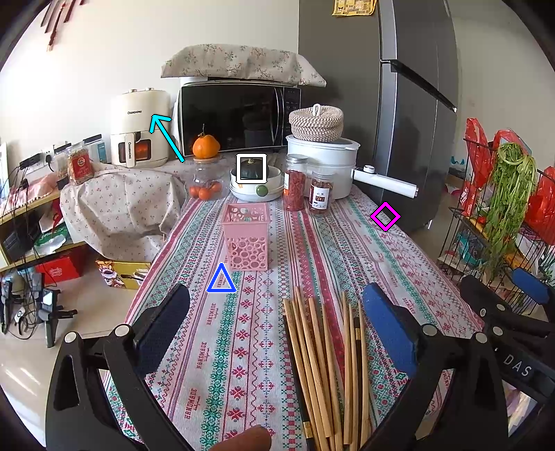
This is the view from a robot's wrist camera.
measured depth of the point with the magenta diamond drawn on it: 59.2cm
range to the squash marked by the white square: 62.0cm
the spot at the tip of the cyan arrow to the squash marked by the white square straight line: 43.2cm
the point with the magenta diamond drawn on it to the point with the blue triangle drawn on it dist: 49.8cm
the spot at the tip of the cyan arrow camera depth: 60.9cm
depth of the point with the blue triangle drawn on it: 36.7cm
